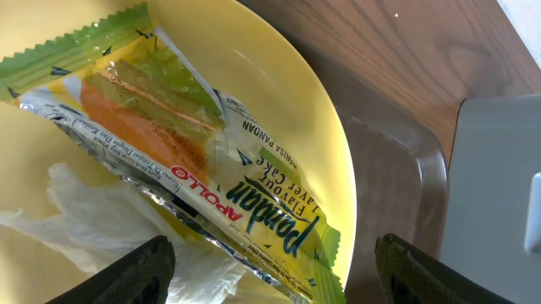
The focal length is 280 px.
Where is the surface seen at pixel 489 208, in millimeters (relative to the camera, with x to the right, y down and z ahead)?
(175, 45, 220)

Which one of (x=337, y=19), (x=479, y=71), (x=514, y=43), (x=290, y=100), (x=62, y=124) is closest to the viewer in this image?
(x=62, y=124)

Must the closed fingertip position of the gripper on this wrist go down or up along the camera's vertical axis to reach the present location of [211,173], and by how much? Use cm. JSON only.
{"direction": "up", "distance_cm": 2.6}

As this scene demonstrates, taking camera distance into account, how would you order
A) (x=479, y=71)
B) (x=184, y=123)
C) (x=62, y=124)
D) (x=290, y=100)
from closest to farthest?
(x=62, y=124) < (x=184, y=123) < (x=290, y=100) < (x=479, y=71)

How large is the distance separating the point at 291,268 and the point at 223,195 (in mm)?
41

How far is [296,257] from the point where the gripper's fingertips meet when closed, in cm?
2.2

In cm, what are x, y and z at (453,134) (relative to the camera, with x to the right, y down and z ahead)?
(16.8, -1.7, 25.3)

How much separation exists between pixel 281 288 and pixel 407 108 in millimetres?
164

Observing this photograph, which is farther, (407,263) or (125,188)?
(125,188)

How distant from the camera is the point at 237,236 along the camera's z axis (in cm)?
9.7

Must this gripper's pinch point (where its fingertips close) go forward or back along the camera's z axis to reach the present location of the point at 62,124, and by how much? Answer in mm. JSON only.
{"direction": "back", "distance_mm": 24}

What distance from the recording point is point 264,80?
11.9 cm

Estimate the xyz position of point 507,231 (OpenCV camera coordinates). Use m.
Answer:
(0.179, 0.060, 0.207)

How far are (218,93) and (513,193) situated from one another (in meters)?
0.239

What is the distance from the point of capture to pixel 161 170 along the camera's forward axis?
3.32 inches

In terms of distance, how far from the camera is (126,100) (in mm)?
86

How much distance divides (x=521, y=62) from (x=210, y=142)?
1.435ft

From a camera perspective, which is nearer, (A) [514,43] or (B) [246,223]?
(B) [246,223]

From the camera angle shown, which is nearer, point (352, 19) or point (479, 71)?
point (352, 19)

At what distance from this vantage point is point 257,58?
115 millimetres

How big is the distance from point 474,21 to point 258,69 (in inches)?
10.85

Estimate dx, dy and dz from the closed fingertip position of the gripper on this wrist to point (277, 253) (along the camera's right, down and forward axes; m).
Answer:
(0.003, 0.006, 0.011)

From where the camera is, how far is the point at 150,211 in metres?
0.102

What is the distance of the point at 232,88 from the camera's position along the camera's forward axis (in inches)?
4.60

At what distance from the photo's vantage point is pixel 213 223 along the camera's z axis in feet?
0.308

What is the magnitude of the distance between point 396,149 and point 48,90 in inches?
7.76

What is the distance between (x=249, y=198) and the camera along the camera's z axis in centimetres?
10.5
